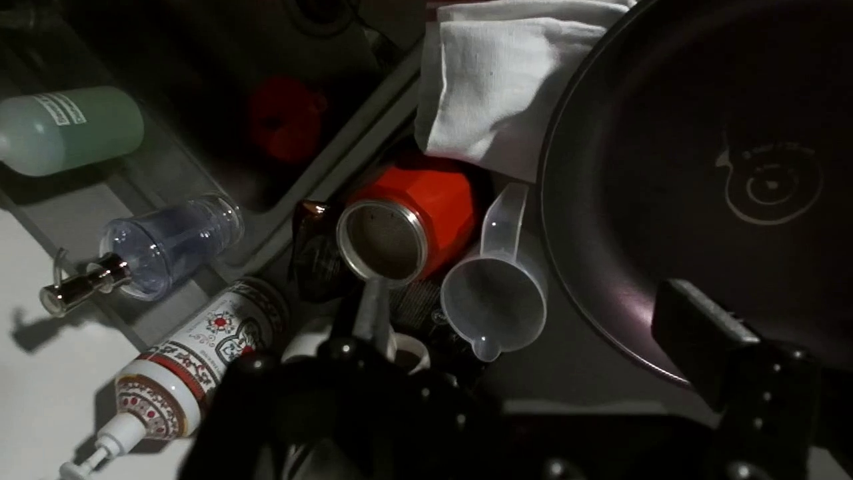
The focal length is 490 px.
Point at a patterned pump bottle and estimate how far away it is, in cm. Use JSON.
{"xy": [206, 339], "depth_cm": 49.7}
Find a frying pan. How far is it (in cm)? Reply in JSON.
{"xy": [667, 133], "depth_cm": 34.9}
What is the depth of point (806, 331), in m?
0.366
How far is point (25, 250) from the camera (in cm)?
57.5
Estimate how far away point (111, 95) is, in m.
0.553
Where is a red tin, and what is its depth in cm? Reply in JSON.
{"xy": [436, 210], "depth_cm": 34.5}
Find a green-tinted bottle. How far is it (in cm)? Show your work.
Position in the image: (87, 130)
Edges: (65, 90), (75, 168)
Size in the image = sqrt((75 - 65)**2 + (168 - 90)**2) = 79 px
Actual size ~ 8.0 cm
Distance = focal length * actual size / size in the image = 490 * 8.0 / 79 = 49.6 cm
